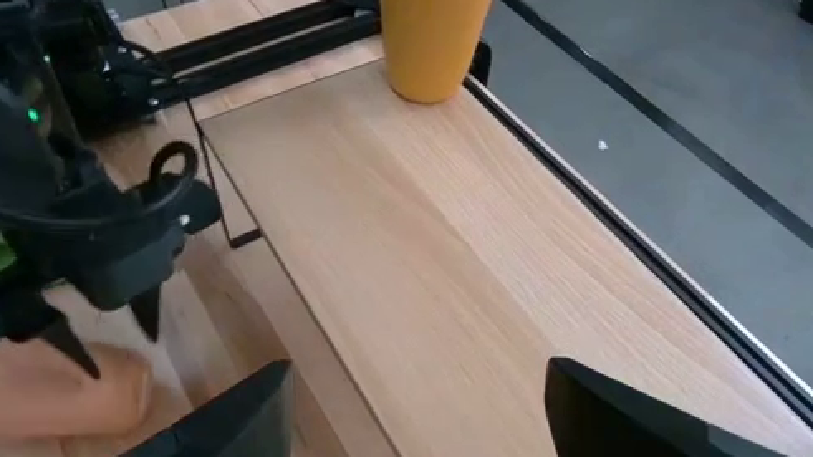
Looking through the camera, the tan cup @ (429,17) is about 37 centimetres away.
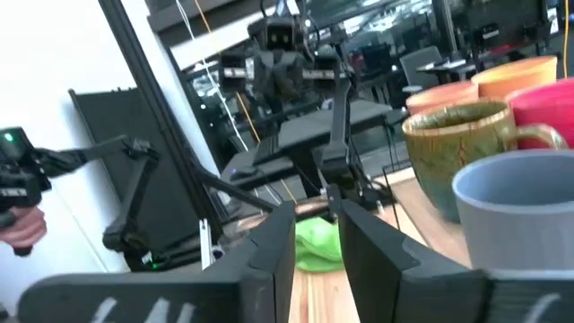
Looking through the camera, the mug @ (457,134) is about 26 centimetres away.
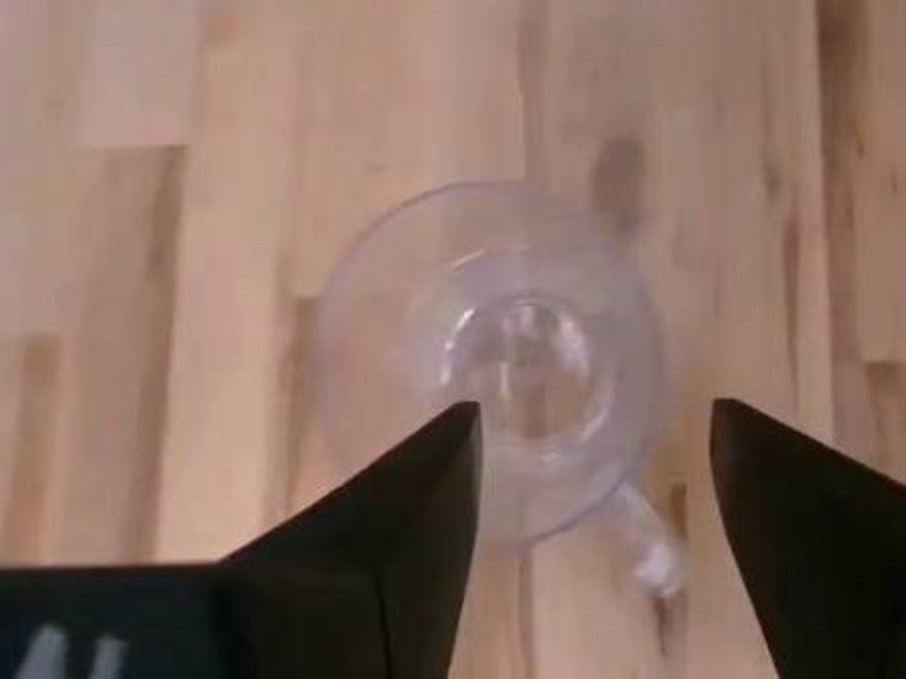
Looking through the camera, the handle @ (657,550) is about 21 centimetres away.
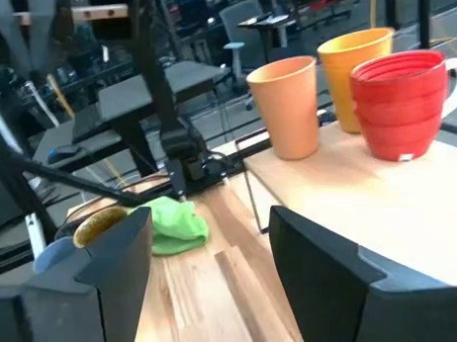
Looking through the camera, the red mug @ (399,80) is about 33 centimetres away.
